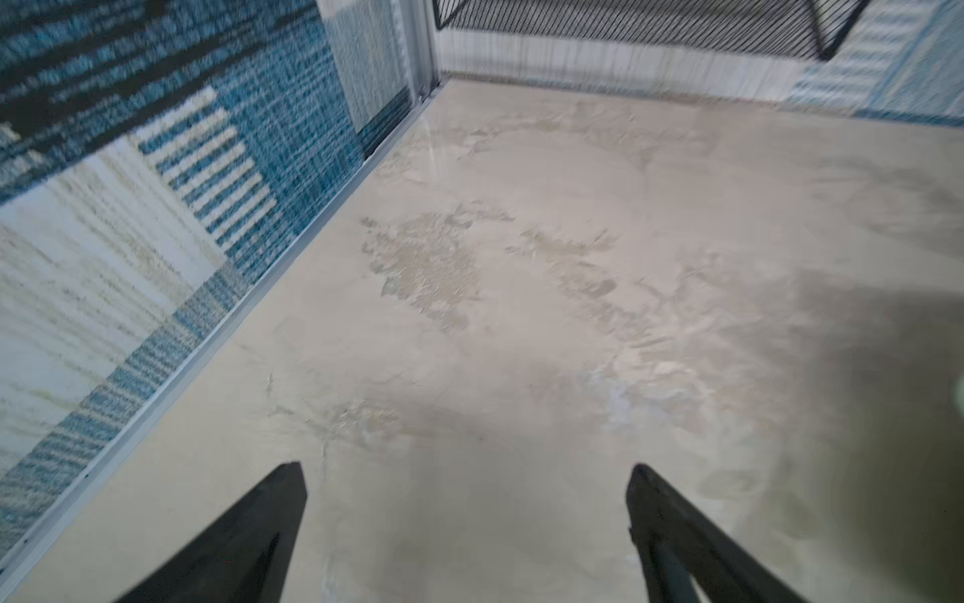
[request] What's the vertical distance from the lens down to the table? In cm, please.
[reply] 19.6 cm
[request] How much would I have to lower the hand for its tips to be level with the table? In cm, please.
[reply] 9.1 cm
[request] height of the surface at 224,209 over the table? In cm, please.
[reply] 2.4 cm
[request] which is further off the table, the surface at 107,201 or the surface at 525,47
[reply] the surface at 107,201
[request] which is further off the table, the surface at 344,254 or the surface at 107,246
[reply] the surface at 107,246
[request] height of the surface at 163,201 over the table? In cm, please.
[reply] 5.6 cm
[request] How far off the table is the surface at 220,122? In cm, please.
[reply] 7.6 cm
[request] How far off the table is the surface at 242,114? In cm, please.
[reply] 7.1 cm
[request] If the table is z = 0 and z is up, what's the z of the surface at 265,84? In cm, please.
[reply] 8.0 cm
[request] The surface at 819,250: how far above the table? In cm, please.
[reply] 0.0 cm
